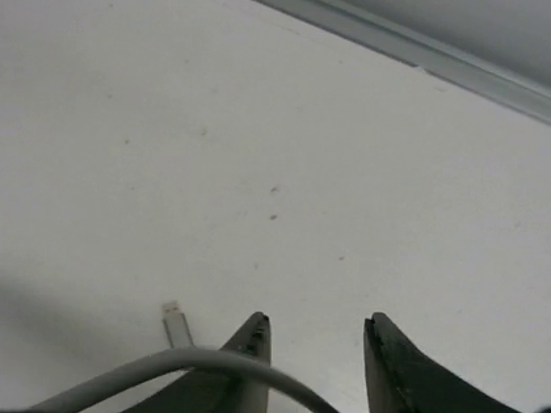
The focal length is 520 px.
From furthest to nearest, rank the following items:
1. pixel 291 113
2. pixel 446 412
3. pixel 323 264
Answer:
pixel 291 113
pixel 323 264
pixel 446 412

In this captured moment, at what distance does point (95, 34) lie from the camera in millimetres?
544

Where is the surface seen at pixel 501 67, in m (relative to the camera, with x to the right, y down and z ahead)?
(0.243, -0.149, 0.543)

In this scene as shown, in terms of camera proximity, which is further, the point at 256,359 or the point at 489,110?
the point at 489,110

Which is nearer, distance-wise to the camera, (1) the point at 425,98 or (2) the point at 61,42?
(1) the point at 425,98

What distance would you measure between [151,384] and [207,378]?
0.340 meters

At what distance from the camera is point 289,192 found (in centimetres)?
47.1

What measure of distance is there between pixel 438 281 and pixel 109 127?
33.3cm

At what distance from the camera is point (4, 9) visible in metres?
0.558

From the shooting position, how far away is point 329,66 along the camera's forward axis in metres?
0.523

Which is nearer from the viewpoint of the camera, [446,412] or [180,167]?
[446,412]

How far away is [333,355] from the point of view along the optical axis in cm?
41.3

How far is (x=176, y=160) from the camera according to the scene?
1.596 ft

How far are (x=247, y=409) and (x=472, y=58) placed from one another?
513 millimetres

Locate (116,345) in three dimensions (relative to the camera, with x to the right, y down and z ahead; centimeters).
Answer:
(-12.9, 11.3, 42.4)

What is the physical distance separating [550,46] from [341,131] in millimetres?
229

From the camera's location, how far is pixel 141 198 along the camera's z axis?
0.473 metres

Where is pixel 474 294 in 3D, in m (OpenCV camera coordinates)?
(0.171, 0.076, 0.428)

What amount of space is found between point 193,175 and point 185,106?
0.239 ft

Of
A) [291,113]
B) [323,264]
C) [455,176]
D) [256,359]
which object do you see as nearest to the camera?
[256,359]

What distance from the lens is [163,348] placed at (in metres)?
0.421

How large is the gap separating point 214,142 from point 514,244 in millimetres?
290

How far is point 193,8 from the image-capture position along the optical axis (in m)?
0.554
